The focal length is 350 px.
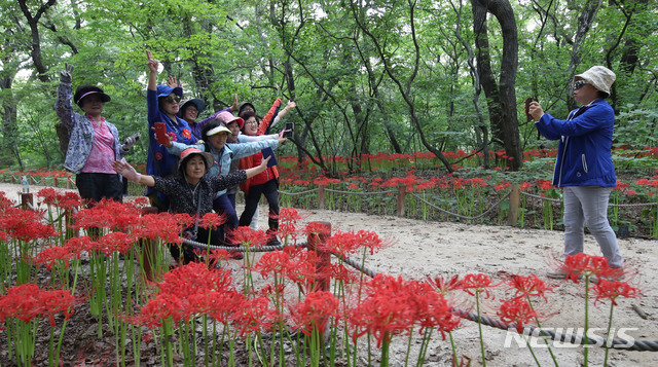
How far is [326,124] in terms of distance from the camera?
17.0m

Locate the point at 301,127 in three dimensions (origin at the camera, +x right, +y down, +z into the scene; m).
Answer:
(-0.78, -1.58, 10.12)

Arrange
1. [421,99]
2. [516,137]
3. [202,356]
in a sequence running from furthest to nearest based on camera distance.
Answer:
[421,99], [516,137], [202,356]

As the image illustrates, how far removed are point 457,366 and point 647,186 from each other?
6.38 metres

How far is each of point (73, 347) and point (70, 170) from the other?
1.86 meters

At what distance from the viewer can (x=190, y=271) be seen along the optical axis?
51.6 inches

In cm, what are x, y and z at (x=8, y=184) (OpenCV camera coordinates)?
(-1492, 5, 1652)

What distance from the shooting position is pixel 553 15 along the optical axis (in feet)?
40.7

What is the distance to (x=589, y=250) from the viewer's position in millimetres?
4461

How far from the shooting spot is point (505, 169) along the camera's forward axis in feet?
23.7

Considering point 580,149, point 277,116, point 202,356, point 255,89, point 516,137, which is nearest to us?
point 202,356

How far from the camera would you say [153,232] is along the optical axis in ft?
6.07

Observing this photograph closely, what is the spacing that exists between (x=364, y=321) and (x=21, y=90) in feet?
63.8

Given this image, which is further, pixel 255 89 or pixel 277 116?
pixel 255 89

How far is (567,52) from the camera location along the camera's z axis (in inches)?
388

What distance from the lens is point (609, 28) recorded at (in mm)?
7832

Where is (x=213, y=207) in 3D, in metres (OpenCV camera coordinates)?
(-1.16, 0.24, 3.57)

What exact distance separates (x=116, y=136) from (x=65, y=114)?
21.6 inches

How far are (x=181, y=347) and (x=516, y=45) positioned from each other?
7.68 metres

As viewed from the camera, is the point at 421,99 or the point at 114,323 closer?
the point at 114,323

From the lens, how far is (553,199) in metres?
5.28

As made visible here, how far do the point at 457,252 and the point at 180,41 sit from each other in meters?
7.37
